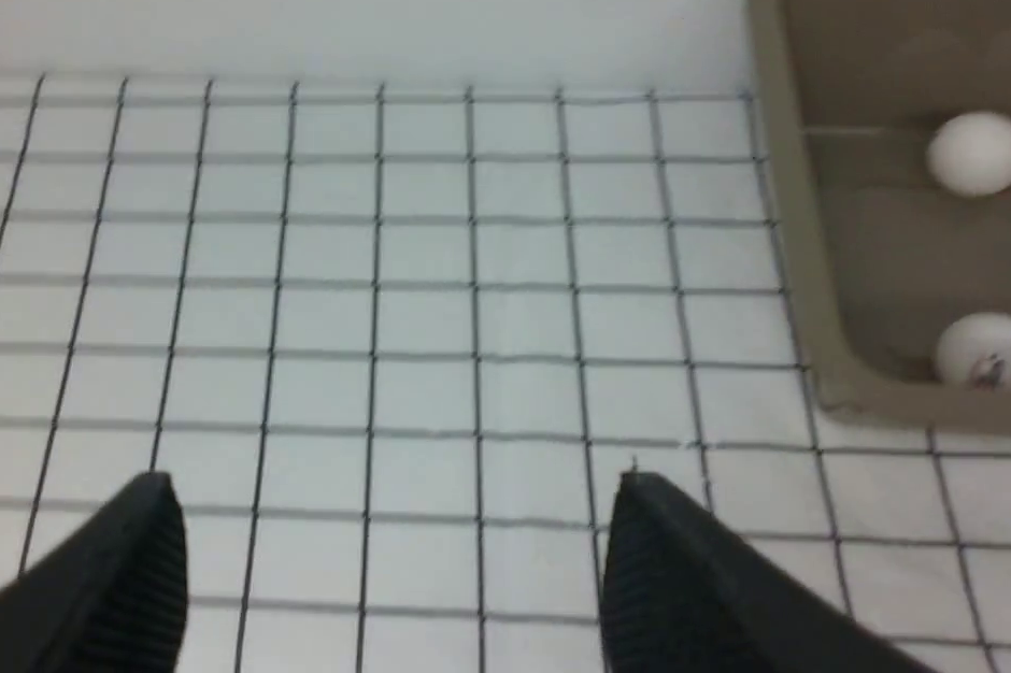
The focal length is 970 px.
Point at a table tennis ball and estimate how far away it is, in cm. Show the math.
Position in the image: (979, 147)
Opposite edges: (978, 112), (978, 196)
Apparent span = 196 - 112 = 84 px
Real span ~ 3.8 cm
Distance = focal length * real span / apparent span = 970 * 3.8 / 84 = 43.9 cm
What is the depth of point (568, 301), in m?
0.456
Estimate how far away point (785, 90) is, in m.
0.390
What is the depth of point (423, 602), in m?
0.393
